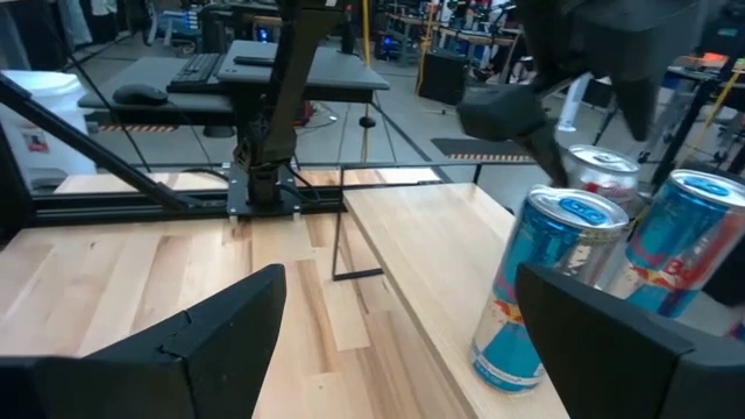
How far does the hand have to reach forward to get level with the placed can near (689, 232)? 5.4 inches
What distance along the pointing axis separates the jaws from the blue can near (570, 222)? 3.3 inches
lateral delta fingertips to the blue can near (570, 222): Right 3.7 inches
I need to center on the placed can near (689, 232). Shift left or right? Right
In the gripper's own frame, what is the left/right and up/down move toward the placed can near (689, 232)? Right 8.1 inches, then down 1.8 inches
